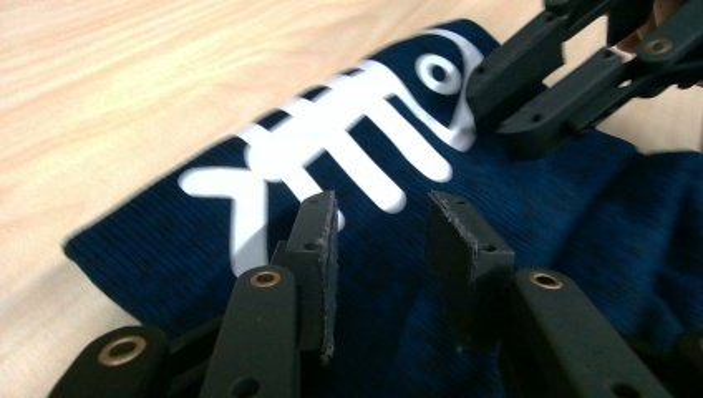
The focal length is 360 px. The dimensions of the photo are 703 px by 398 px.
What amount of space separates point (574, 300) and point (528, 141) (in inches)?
3.02

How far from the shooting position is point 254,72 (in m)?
0.196

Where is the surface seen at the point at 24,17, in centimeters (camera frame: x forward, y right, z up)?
(17.2, -15.7, 8.7)

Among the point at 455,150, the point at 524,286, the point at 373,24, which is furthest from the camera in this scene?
the point at 373,24

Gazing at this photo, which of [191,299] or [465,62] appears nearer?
[191,299]

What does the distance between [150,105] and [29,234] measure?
0.238 feet

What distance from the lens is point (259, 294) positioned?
0.063m

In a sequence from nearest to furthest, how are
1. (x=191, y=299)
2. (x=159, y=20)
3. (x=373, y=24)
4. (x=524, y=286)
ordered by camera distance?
(x=524, y=286) < (x=191, y=299) < (x=159, y=20) < (x=373, y=24)

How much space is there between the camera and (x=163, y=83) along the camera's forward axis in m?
0.176

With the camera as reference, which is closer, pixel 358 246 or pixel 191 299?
pixel 191 299

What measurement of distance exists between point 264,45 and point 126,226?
148 mm

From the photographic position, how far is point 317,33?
0.224 meters

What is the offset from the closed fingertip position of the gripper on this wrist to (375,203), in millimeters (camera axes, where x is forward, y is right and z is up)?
(12, -1, 6)

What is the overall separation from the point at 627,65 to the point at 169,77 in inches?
7.50

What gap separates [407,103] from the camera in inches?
5.55

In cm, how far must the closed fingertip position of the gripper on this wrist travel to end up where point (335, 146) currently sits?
3.1

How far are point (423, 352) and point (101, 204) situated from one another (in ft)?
0.435

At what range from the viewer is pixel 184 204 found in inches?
3.95

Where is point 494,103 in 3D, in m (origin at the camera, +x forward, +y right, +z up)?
(0.147, 0.059, 0.039)

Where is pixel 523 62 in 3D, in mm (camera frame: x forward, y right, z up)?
(141, 67, 54)

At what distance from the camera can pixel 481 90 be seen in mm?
140

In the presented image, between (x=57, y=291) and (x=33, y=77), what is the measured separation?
10.1cm

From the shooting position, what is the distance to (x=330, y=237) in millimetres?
84

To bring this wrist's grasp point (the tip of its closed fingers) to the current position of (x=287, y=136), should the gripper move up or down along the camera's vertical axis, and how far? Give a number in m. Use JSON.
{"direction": "up", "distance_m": 0.028}

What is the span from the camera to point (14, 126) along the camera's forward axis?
14.7 centimetres

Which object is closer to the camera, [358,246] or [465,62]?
[358,246]

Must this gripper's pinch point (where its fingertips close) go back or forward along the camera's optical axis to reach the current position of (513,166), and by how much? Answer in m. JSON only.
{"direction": "forward", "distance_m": 0.046}
